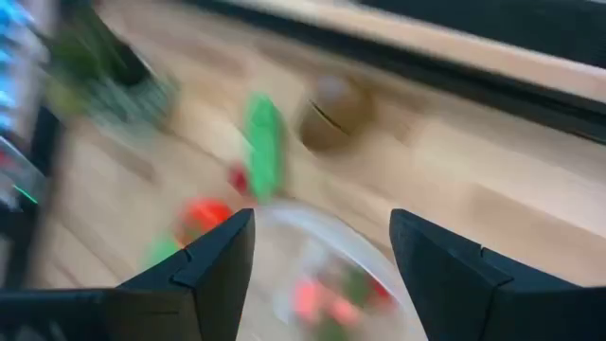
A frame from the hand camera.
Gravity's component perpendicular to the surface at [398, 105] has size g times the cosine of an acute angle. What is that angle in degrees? 0 degrees
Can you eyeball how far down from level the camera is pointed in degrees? 64 degrees
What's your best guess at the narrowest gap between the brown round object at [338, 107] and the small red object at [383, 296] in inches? 3.9 inches
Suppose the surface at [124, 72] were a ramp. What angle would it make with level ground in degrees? 86 degrees
